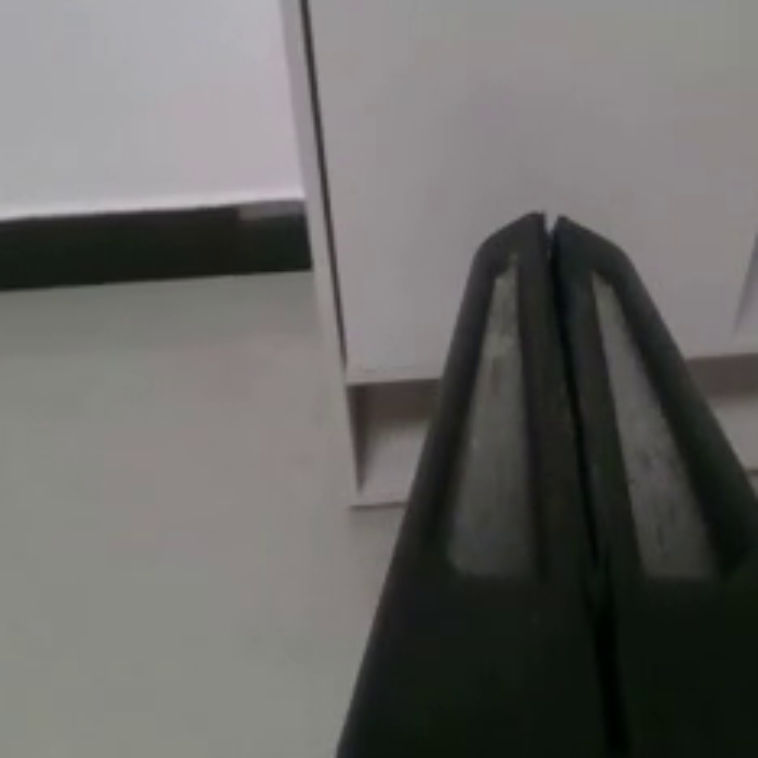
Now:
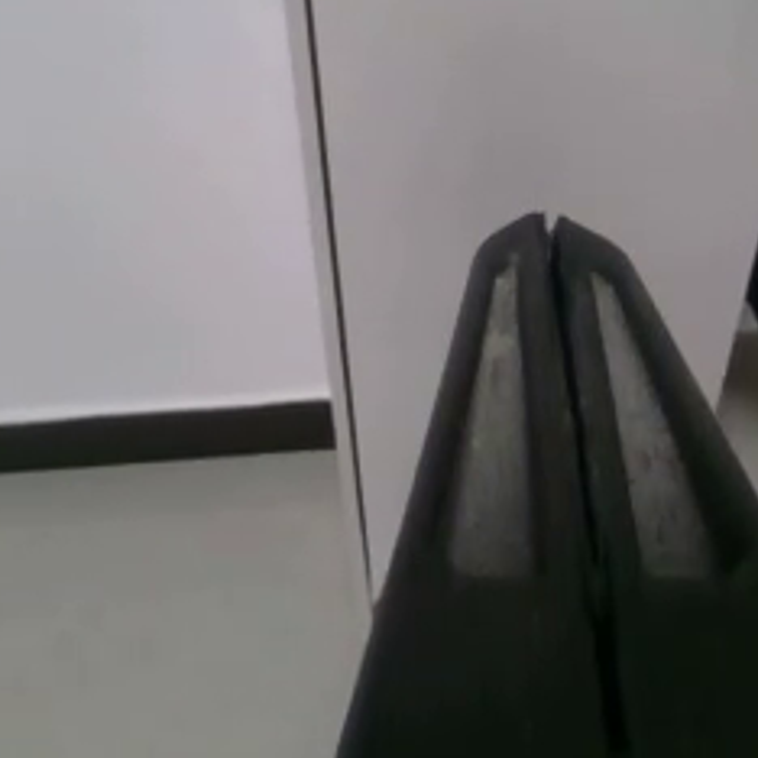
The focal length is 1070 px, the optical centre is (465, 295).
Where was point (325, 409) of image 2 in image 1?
[298, 214]
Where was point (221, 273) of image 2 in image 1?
[166, 16]
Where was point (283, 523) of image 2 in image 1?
[247, 345]
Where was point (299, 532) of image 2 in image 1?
[266, 355]
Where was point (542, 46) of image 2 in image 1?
out of view
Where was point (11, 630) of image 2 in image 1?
out of view
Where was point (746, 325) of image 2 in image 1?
out of view
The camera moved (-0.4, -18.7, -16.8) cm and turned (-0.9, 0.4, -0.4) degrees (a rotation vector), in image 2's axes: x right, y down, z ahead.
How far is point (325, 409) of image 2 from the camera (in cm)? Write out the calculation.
Same point in image 1: (298, 214)
Lens distortion: small
Corrected for the turn = (298, 214) rotated by (0.9, -0.4, 0.4) degrees = (291, 196)
Disparity in y = 196 − 409 = -213 px
Pixels from centre = 196 − 295 = -99 px
Depth = (focal length × move down − pixels from centre × move ahead) / disparity = (1070 × (-18.7) − (-99) × (-16.8)) / (-213) = (-20009 − 1663.2) / (-213) = -21672.2 / (-213) = 101.7 cm
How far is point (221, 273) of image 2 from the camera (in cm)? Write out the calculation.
Same point in image 1: (166, 16)
Lens distortion: small
Corrected for the turn = (166, 16) rotated by (0.9, -0.4, 0.4) degrees = (159, -5)
Disparity in y = -5 − 273 = -278 px
Pixels from centre = -5 − 295 = -300 px
Depth = (focal length × move down − pixels from centre × move ahead) / disparity = (1070 × (-18.7) − (-300) × (-16.8)) / (-278) = (-20009 − 5040) / (-278) = -25049 / (-278) = 90.1 cm
